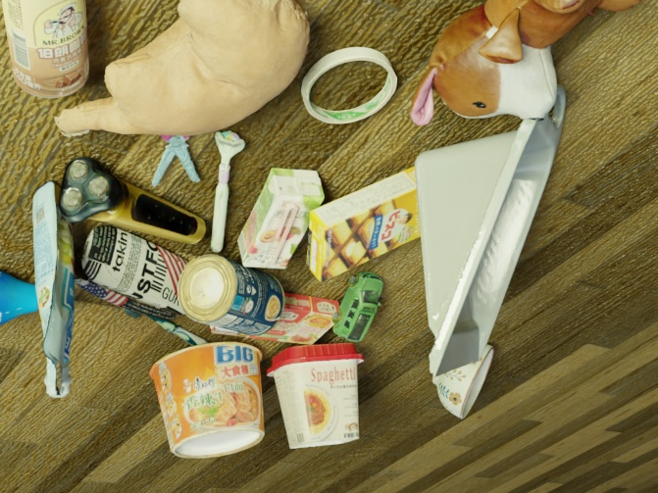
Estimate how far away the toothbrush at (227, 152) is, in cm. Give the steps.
Opposite edges: (226, 130), (221, 251)
Actual span parallel to the image plane ≈ 12.2 cm
Span in pixels = √((226 − 221)² + (251 − 130)²) = 121 px
Focal length ≈ 900 px
Distance from the camera = focal length × actual span / span in pixels = 900 × 12.2 / 121 = 90.7 cm
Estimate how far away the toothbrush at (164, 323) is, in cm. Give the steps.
Opposite edges: (125, 306), (202, 344)
Actual span parallel to the image plane ≈ 10.6 cm
Span in pixels = √((202 − 125)² + (344 − 306)²) = 86 px
Distance from the camera = focal length × actual span / span in pixels = 900 × 10.6 / 86 = 110.9 cm
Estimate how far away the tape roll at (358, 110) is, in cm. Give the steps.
Opposite edges: (300, 85), (397, 85)
Actual span parallel to the image plane ≈ 8.7 cm
Span in pixels = 397 − 300 = 97 px
Distance from the camera = focal length × actual span / span in pixels = 900 × 8.7 / 97 = 80.7 cm
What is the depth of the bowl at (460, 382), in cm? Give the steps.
Opposite edges: (434, 384), (494, 349)
Actual span parallel to the image plane ≈ 10.1 cm
Span in pixels = √((494 − 434)² + (384 − 349)²) = 69 px
Distance from the camera = focal length × actual span / span in pixels = 900 × 10.1 / 69 = 131.7 cm
